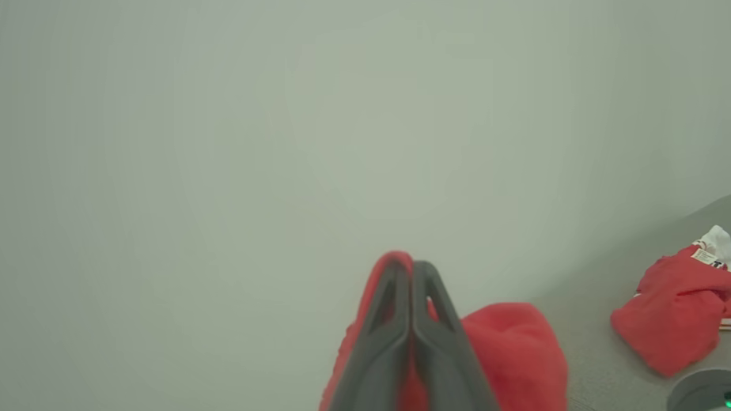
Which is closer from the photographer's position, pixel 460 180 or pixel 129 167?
pixel 129 167

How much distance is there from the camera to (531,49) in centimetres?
73.5

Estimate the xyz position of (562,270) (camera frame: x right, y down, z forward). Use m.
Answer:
(0.480, 0.156, 0.878)

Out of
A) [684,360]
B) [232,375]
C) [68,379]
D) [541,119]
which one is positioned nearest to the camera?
[684,360]

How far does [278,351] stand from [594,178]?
2.622 ft

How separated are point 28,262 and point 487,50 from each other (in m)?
0.727

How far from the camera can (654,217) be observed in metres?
1.022

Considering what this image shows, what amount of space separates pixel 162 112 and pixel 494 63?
1.767 feet

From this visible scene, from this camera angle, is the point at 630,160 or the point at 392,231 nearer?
the point at 392,231

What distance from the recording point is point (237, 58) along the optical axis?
0.535m

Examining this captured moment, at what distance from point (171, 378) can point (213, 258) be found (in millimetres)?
176

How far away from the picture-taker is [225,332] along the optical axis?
56.4 cm

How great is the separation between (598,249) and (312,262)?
2.472 ft

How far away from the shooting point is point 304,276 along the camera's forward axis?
1.990ft

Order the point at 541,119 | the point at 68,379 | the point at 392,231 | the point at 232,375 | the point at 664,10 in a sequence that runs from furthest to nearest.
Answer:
the point at 664,10 > the point at 541,119 > the point at 392,231 > the point at 232,375 > the point at 68,379

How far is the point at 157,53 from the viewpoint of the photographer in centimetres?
49.7

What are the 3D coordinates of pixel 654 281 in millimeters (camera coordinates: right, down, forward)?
(379, 98, 449)

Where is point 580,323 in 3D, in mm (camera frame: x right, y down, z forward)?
(328, 179, 537)

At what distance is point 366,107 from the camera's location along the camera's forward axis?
2.028 feet

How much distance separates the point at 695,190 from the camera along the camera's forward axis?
1.110m

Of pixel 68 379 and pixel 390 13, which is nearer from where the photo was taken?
pixel 68 379

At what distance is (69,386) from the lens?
19.14 inches

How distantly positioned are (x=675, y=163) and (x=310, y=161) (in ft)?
3.598
